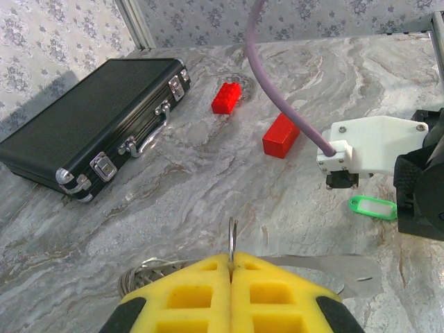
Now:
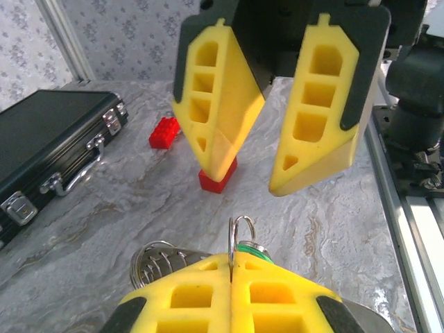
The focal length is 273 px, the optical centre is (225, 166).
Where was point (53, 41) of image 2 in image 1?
[117, 11]
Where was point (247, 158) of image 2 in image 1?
[311, 123]
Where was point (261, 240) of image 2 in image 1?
[326, 205]
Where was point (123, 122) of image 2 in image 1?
[186, 88]
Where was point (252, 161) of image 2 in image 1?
[317, 127]
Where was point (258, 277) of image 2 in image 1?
on the gripper
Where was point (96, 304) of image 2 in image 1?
[171, 252]
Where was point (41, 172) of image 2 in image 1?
[118, 135]
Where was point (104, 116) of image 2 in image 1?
[169, 83]
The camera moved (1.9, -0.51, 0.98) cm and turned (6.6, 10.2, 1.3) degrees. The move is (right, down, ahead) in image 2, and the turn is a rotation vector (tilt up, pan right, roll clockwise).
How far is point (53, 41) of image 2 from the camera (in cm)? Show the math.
Same point in image 1: (117, 11)
Lens distortion: small
With the camera's turn undone = (117, 11) rotated by (-6.6, -10.2, -1.3) degrees = (61, 42)
Disparity in x = 61 − 53 = 8 px, too small to triangulate
Depth ≈ 70.9 cm
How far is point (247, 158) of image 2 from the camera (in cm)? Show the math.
Same point in image 1: (311, 123)
Lens distortion: small
With the camera's turn undone = (311, 123) rotated by (-6.6, -10.2, -1.3) degrees = (259, 155)
Disparity in x = 259 − 247 = 12 px
Pixels from centre = 259 − 225 = 34 px
Depth = (focal length × move right − pixels from centre × move ahead) ÷ disparity = (273 × 1.9 − 34 × 0.98) ÷ 12 = (518.7 − 33.32) ÷ 12 = 485.38 ÷ 12 = 40.4 cm
